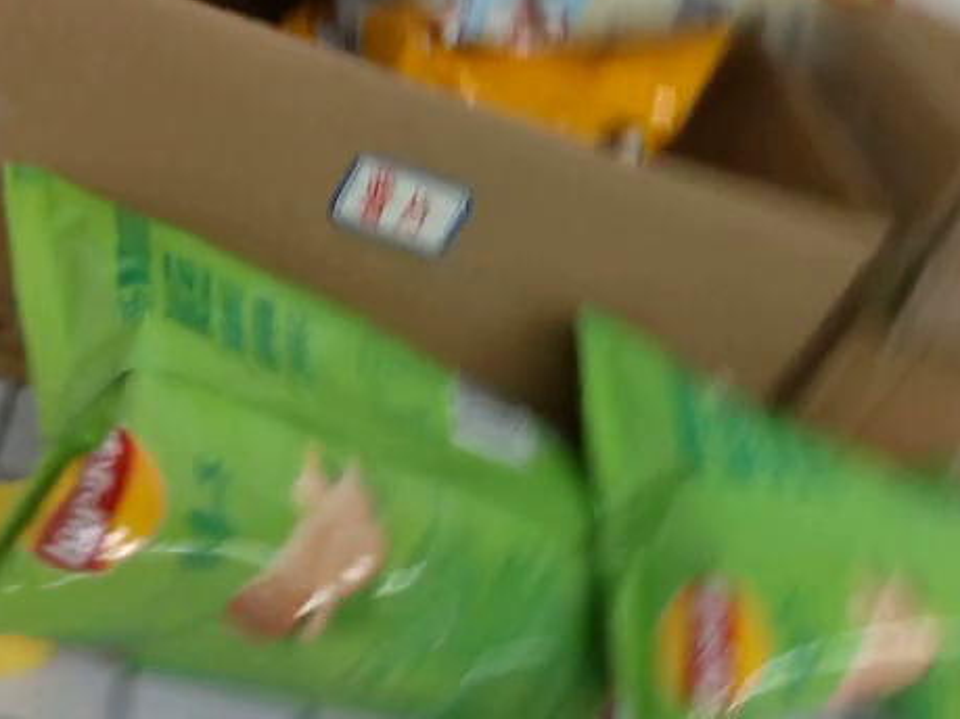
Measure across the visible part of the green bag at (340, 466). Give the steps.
Physical size ≈ 15.8 cm
Opposite edges: (42, 407), (587, 515)
Size in pixels = √((587 − 42)² + (515 − 407)²) = 556 px
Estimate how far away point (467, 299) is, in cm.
40.6
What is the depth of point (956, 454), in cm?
56.5
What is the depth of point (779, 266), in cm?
42.4
